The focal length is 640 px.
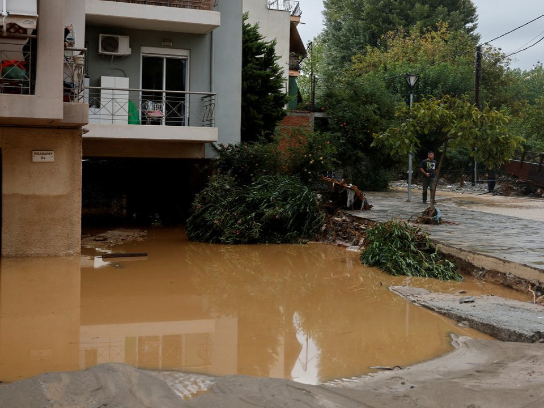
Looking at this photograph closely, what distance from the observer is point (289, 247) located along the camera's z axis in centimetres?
1499

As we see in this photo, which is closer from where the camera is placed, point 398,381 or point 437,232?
point 398,381

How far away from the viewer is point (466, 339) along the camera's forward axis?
697 centimetres

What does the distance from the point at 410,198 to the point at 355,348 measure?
1628 cm

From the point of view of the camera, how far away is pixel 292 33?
34.2 m

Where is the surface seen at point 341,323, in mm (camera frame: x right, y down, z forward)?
(861, 1486, 7966)

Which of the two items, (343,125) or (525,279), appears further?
(343,125)

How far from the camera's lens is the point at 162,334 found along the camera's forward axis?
291 inches

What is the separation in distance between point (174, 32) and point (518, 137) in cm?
939

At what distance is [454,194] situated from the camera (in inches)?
1205

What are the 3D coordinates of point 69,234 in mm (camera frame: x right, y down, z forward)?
(-3961, 606, 12773)

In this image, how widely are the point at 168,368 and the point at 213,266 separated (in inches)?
246

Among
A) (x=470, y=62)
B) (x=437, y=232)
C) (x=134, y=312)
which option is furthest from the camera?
(x=470, y=62)

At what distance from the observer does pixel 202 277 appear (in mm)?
11166

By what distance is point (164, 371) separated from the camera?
592cm

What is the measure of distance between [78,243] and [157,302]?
445 cm

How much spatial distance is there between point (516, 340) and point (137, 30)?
13.7 metres

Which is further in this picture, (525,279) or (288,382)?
(525,279)

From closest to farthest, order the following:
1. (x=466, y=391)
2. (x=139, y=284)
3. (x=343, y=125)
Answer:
1. (x=466, y=391)
2. (x=139, y=284)
3. (x=343, y=125)

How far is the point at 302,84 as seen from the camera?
6007 cm

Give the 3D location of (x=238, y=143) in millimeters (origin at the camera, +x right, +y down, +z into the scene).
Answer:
(-913, -1656, 17551)

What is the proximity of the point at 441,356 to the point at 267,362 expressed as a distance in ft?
5.81

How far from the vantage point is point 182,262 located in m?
12.6
